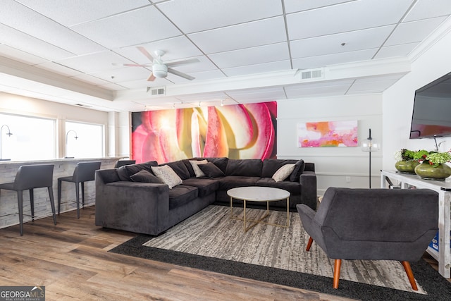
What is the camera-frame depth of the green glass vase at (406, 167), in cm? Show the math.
Edges: (395, 163), (418, 164)
True size across the view ≈ 29.3 cm
Size in the image = √((418 - 395)² + (164 - 163)²) = 23 px
Focal length ≈ 220 px
Distance from the camera = focal length · true size / size in the image = 220 · 29.3 / 23 = 280.3 cm
